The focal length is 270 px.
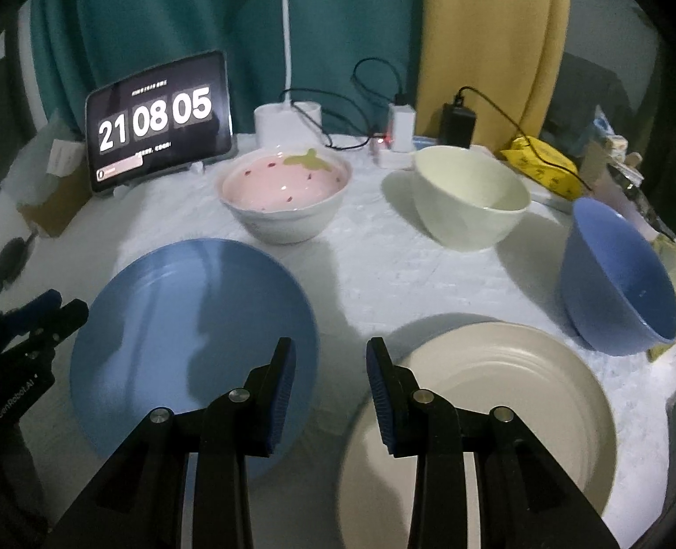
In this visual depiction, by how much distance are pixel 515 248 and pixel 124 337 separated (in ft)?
1.233

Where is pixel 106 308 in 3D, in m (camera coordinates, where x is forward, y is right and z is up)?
(0.161, -0.189, -0.028)

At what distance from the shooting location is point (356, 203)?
28.3cm

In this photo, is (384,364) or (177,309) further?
(177,309)

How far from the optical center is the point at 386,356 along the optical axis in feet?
0.332

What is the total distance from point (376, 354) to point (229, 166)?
0.218m

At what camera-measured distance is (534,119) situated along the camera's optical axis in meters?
0.291

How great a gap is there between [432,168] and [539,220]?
174mm

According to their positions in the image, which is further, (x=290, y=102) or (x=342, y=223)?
(x=290, y=102)

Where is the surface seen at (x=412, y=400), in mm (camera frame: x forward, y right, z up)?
(76, 23, -39)

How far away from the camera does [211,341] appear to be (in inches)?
6.71

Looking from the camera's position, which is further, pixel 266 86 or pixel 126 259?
pixel 266 86

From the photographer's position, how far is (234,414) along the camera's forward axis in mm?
67

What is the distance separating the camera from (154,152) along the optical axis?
29.4 centimetres

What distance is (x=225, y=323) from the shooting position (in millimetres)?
179

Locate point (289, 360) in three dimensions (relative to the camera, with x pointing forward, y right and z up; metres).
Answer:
(0.103, -0.019, -0.034)

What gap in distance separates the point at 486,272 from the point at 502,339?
8.6 centimetres

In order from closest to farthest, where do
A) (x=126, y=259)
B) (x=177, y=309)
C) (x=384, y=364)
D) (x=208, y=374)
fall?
1. (x=384, y=364)
2. (x=208, y=374)
3. (x=177, y=309)
4. (x=126, y=259)

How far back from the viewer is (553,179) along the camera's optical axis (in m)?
0.283

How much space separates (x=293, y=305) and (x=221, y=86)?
1.094 ft

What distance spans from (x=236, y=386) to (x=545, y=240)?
34.9 cm

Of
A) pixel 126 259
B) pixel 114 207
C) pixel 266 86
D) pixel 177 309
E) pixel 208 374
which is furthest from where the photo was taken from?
pixel 266 86

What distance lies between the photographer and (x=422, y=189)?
0.214m
